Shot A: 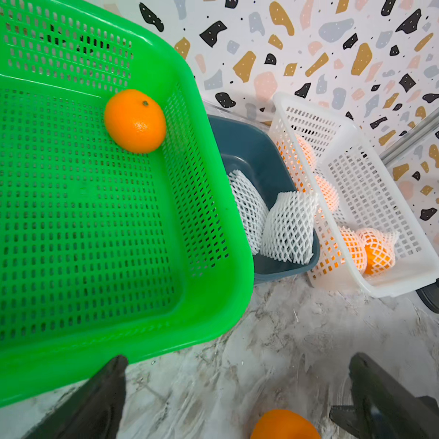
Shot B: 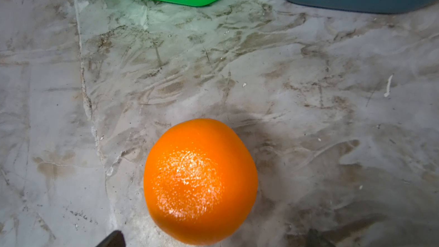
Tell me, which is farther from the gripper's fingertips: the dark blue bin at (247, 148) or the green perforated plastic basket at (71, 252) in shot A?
the dark blue bin
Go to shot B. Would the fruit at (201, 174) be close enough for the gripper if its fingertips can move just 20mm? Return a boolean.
false
